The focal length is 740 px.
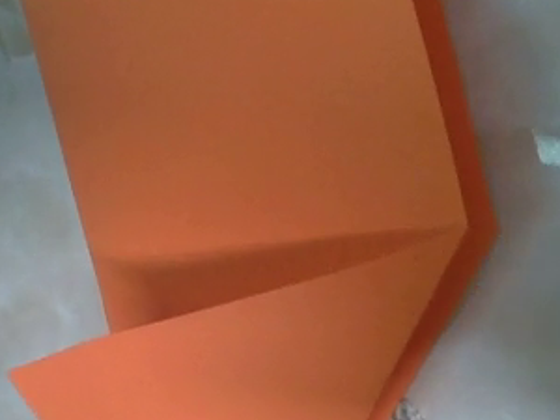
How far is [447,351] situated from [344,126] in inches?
1.60

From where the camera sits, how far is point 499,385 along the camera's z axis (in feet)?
0.378

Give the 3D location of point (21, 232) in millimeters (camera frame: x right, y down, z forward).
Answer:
(-67, 6, 186)

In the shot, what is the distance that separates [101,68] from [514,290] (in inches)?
3.83

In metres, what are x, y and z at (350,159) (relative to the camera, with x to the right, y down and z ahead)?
(0.011, -0.008, 0.124)

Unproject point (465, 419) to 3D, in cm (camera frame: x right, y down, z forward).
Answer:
(3.0, 3.4, 11.9)

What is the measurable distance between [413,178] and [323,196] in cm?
1.7

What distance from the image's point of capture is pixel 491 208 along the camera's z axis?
0.375ft

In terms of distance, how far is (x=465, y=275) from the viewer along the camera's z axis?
0.116 m

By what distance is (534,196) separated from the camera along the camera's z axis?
11.1 centimetres

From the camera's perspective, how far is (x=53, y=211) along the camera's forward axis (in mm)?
177

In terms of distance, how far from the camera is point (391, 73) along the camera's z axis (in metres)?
0.119

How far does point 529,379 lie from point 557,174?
0.102ft

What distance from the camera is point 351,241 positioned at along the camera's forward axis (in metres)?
0.124

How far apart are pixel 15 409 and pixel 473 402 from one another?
0.133m

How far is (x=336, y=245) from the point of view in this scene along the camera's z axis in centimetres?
12.6

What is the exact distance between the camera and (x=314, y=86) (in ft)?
0.416
